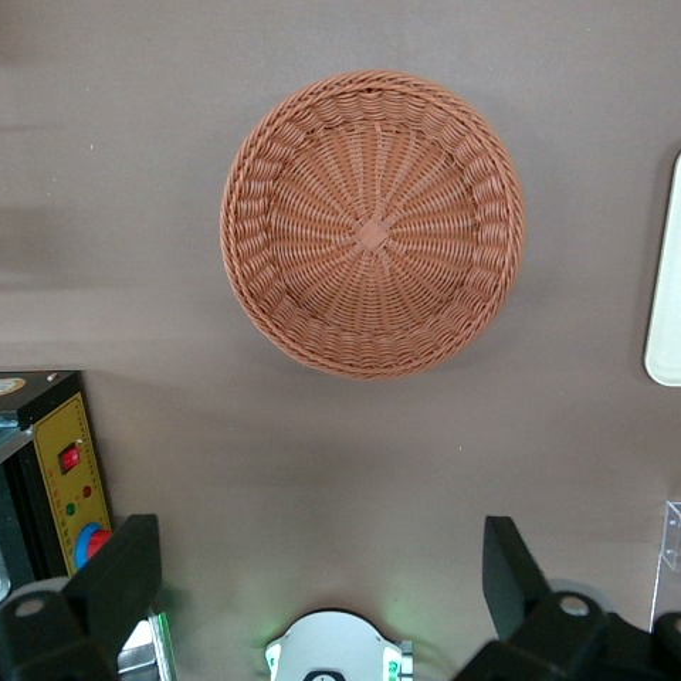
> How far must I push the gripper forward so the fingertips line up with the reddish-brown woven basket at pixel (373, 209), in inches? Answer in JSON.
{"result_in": 16.9}
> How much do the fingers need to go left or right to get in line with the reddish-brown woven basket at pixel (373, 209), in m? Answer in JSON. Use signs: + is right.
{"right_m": 0.022}
